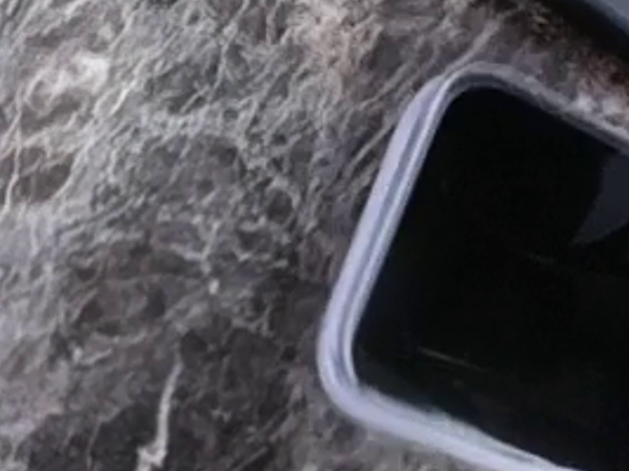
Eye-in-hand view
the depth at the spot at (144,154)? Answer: 0.180 meters
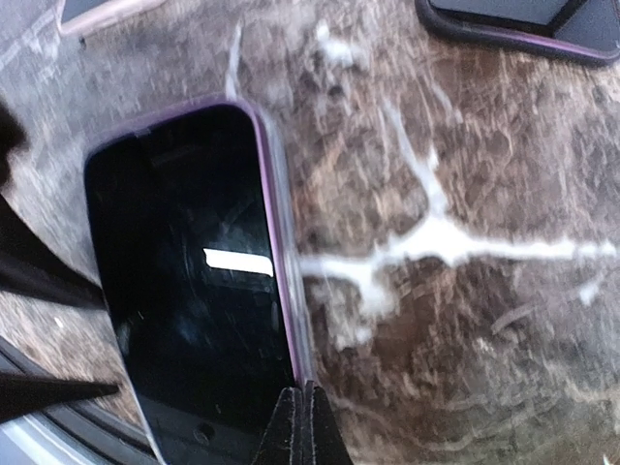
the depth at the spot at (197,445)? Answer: 0.110 meters
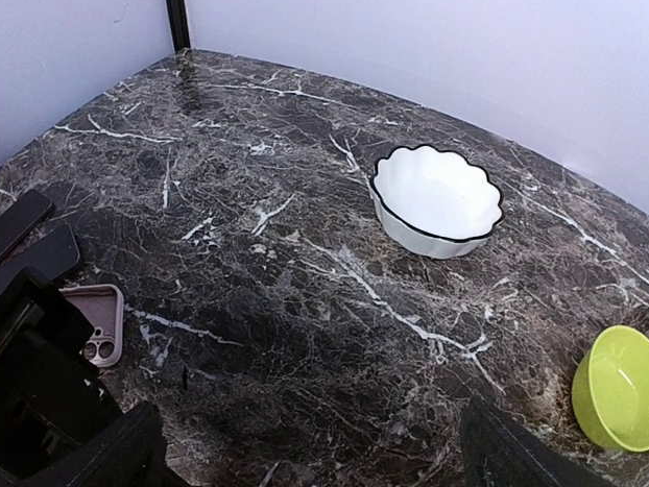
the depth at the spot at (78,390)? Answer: 0.089 meters
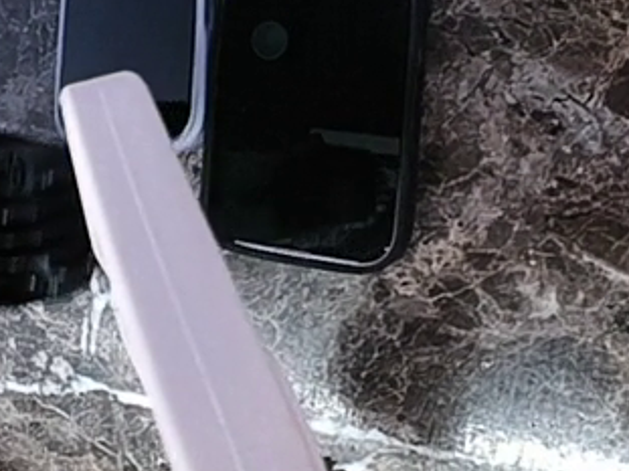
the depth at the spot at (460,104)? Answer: 0.212 meters
